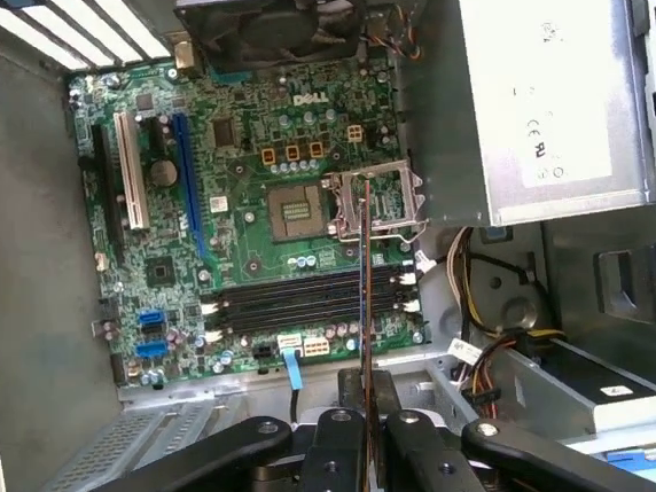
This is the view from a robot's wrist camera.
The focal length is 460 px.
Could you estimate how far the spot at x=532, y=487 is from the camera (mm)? about 94 millimetres
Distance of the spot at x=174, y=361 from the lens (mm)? about 353 millimetres
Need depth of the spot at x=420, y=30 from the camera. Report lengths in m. about 0.273 metres
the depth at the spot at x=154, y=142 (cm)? about 34.1 centimetres
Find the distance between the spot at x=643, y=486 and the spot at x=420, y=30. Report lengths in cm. about 25.9 centimetres
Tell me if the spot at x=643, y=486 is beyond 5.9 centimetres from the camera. yes
